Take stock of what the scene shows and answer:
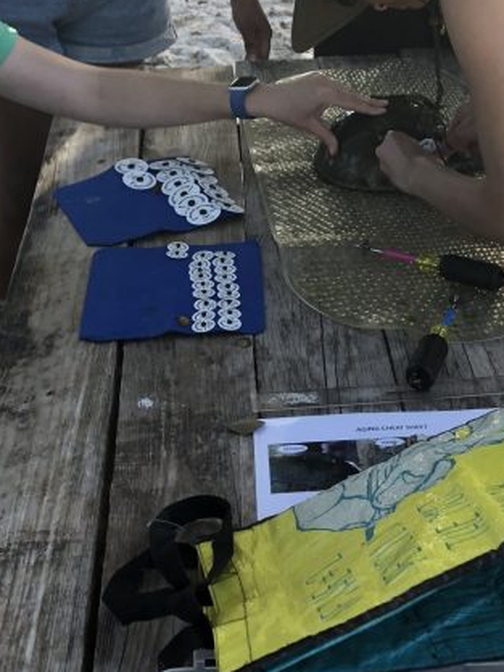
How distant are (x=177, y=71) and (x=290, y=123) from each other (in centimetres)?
51

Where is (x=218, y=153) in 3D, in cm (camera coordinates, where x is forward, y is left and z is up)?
(237, 6, 34)

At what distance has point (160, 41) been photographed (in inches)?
113

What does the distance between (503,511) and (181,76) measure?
158 centimetres

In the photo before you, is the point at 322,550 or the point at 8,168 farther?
the point at 8,168

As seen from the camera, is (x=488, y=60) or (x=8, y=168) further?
(x=8, y=168)

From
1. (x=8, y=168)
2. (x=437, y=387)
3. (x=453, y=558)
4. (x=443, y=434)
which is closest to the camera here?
(x=453, y=558)

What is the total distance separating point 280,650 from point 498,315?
0.85m

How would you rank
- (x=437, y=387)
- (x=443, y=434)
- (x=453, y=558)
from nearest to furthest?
1. (x=453, y=558)
2. (x=443, y=434)
3. (x=437, y=387)

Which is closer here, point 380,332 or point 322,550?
point 322,550

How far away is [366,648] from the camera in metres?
1.08

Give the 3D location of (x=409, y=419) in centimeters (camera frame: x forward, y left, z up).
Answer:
(157, -19, -10)

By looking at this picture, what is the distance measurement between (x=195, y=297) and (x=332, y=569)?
0.77m

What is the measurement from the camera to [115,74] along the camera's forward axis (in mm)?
2172

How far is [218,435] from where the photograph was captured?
1591 mm

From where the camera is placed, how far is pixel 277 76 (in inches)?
104

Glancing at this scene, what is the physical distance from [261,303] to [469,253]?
356 mm

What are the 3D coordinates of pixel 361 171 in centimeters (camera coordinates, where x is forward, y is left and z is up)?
(217, -19, 28)

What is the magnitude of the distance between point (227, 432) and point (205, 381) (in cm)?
13

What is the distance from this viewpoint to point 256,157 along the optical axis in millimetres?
2338

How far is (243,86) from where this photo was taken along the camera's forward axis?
2.23m

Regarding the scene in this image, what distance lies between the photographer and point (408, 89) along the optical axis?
2546mm

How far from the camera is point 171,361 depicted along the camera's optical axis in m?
1.75
